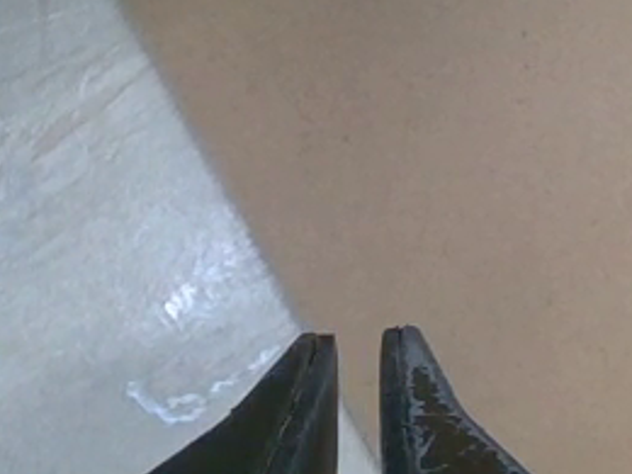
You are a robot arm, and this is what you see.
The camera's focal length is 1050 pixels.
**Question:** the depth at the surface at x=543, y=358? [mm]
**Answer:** 256 mm

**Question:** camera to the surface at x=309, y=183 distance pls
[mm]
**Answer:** 228 mm

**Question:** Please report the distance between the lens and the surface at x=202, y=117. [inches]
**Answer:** 8.6 in

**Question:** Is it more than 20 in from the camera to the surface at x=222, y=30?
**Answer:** no

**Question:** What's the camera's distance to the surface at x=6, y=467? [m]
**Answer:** 0.246 m

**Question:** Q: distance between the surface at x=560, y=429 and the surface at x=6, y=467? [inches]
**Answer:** 5.3 in

